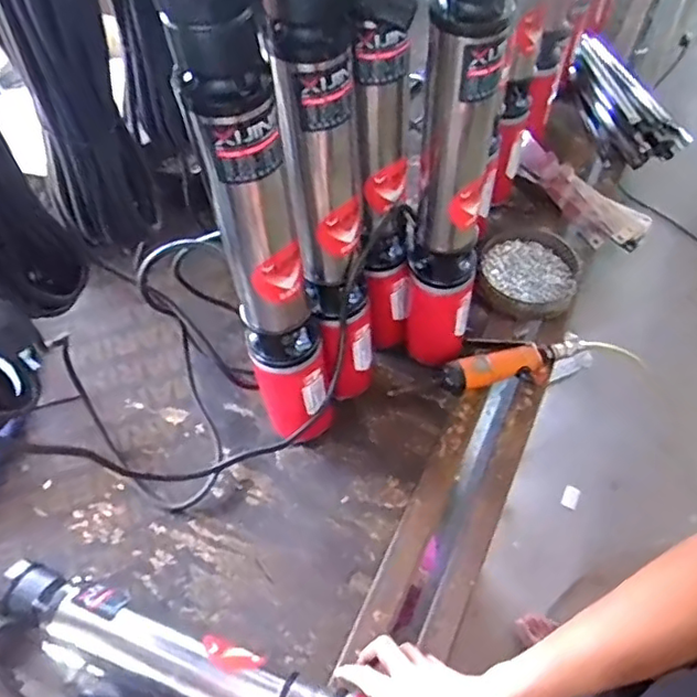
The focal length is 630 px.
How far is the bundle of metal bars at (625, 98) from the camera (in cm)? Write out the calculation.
Edges: (576, 45), (674, 155)
Real size across the line of sight ≈ 26.0 cm
Apparent size = sqrt((674 - 576)^2 + (155 - 45)^2) = 147 px
Distance from the camera = focal length * real size / apparent size = 630 * 26.0 / 147 = 111.4 cm
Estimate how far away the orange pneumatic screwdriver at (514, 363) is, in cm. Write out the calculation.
Edges: (443, 368), (587, 349)
Real size across the line of sight ≈ 18.9 cm
Apparent size = sqrt((587 - 443)^2 + (368 - 349)^2) = 145 px
Distance from the camera = focal length * real size / apparent size = 630 * 18.9 / 145 = 82.1 cm
